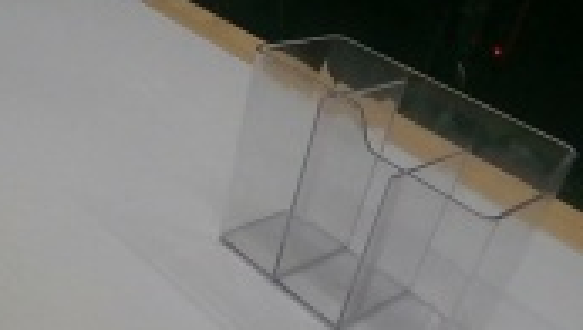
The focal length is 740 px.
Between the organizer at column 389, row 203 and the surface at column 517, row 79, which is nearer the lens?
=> The organizer at column 389, row 203 sits closer.
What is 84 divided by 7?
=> 84 divided by 7 is 12.
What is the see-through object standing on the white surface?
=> It is a clear desk organizer with separate compartments.
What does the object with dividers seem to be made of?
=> Clear plastic
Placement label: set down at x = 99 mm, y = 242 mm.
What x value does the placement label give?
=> The label gives an x value of 99 mm.
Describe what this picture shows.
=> A clear, empty plastic organizer with divided compartments sits on a white surface with a tan edge, against a dark background.
